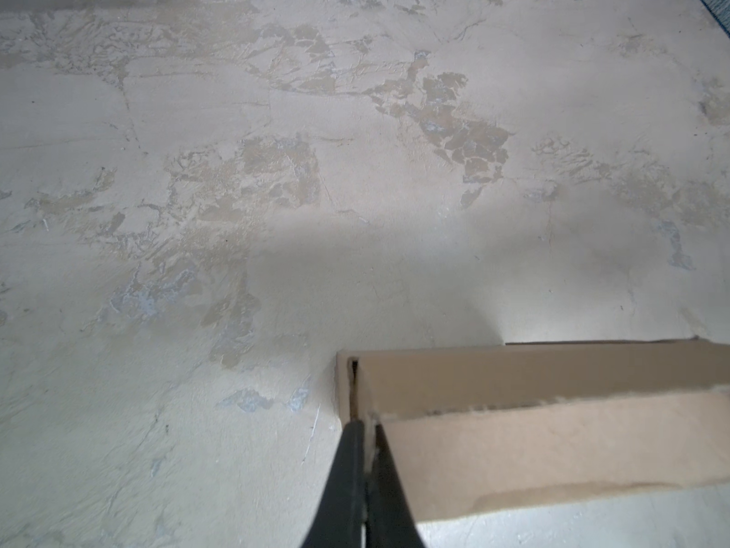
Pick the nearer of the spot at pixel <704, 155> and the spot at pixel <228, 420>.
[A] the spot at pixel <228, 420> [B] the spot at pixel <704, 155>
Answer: A
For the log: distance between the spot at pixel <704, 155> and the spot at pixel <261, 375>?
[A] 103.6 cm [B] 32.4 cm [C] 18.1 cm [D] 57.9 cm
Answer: D
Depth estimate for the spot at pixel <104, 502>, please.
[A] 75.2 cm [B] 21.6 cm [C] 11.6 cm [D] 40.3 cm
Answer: B
